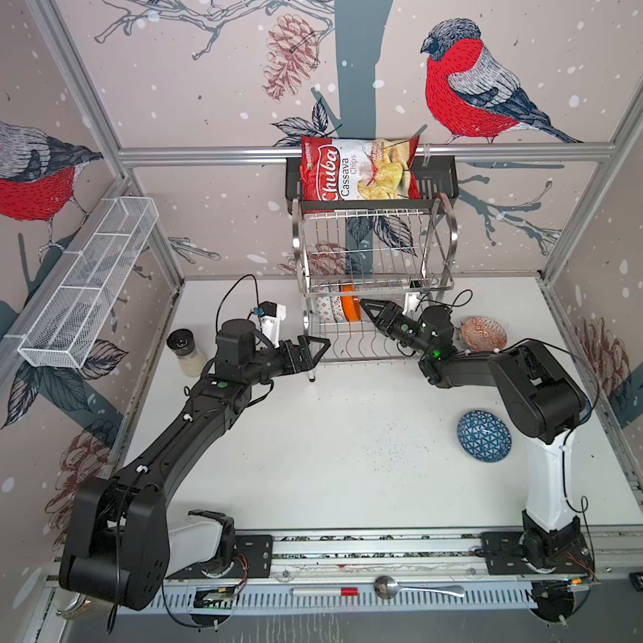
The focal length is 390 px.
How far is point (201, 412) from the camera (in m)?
0.561
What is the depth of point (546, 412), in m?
0.550
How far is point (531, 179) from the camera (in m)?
1.052
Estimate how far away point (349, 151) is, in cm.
88.8
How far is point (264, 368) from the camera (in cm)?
70.9
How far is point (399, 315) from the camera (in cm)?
88.0
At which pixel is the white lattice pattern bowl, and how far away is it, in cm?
(337, 307), 100.5 cm
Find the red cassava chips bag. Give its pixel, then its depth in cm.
(333, 170), 91.0 cm
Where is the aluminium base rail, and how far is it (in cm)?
(300, 570), 72.9 cm
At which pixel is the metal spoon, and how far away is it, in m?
(386, 587), 0.690 m
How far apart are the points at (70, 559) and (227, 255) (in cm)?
93.3
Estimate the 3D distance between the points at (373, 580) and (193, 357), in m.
0.629
